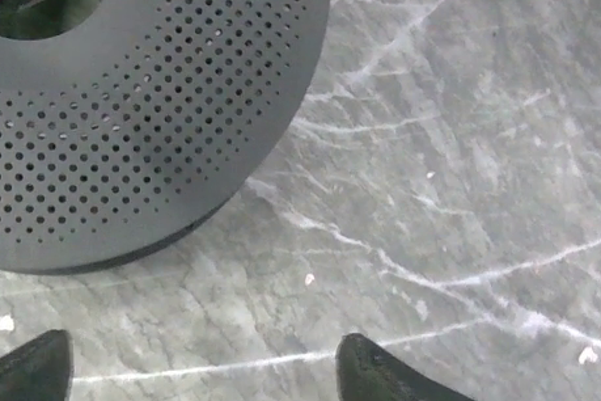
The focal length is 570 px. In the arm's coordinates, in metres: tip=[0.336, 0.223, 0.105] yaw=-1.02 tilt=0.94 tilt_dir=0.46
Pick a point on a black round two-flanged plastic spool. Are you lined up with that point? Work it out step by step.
Black round two-flanged plastic spool: at (21, 112)
Spot straight below the gripper: (187, 332)
Offset right in the picture: about -0.055 m
Offset up in the picture: about 0.070 m
Picture right, in the arm's axes = (cos(yaw), sin(yaw)) = (cos(-1.02), sin(-1.02)) = (0.523, -0.852)
Picture up, in the arm's axes = (-sin(yaw), cos(yaw)) = (0.852, 0.523)
Move = offset right * picture right + offset up * picture up = -0.055 * (0.523, -0.852) + 0.070 * (0.852, 0.523) = (0.031, 0.083) m
Goal = tip + move = (0.336, 0.223) + (0.031, 0.083) = (0.367, 0.306) m
Distance to move = sqrt(0.031^2 + 0.083^2) = 0.089 m
Lined up (within 0.02 m)? 0.089 >= 0.02, so no
